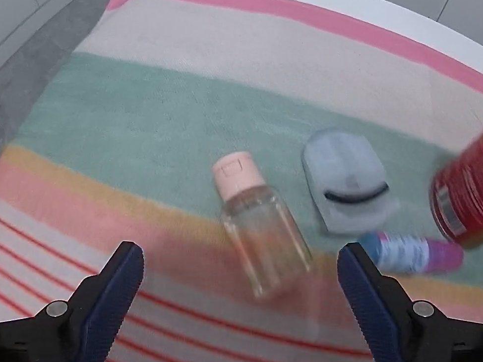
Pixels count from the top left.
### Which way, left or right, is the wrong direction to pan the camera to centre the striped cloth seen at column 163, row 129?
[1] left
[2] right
2

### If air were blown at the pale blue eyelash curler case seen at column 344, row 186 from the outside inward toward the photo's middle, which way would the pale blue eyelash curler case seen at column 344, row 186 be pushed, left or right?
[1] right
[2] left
2

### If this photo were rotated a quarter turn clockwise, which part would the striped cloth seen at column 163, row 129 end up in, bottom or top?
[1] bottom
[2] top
2

